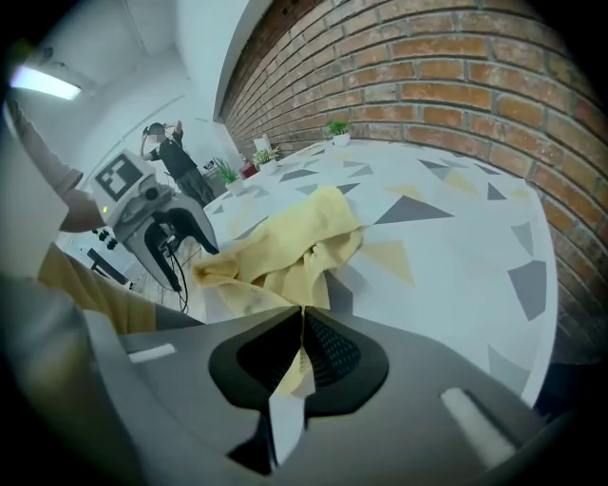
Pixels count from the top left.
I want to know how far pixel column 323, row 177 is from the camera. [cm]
approximately 31.4cm

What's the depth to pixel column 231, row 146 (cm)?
approximately 207.4cm

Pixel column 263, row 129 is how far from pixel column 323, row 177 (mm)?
approximately 1068mm

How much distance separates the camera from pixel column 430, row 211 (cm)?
approximately 15.6cm

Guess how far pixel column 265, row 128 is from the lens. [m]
approximately 0.941m

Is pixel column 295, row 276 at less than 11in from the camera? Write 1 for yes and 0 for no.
1

